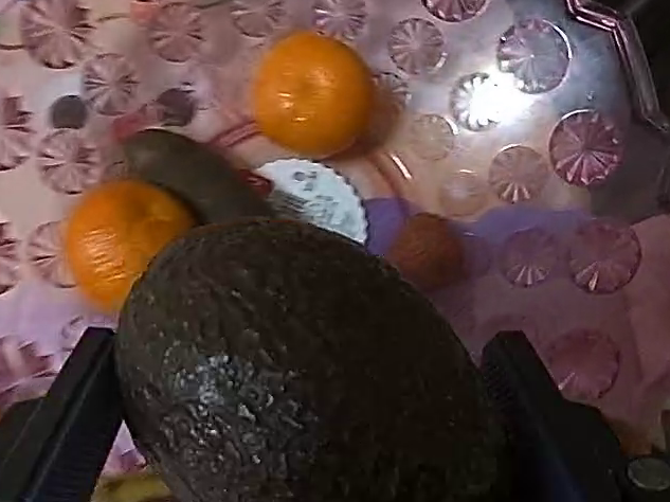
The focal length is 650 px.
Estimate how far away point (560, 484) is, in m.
0.076
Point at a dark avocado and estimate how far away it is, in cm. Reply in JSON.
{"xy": [317, 417], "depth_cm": 8.2}
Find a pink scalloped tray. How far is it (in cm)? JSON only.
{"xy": [608, 52], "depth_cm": 22.8}
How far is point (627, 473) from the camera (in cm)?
7.3
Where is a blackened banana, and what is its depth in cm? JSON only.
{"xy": [195, 179], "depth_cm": 21.9}
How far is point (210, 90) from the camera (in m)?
0.258
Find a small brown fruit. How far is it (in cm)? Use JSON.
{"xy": [424, 250], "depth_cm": 22.6}
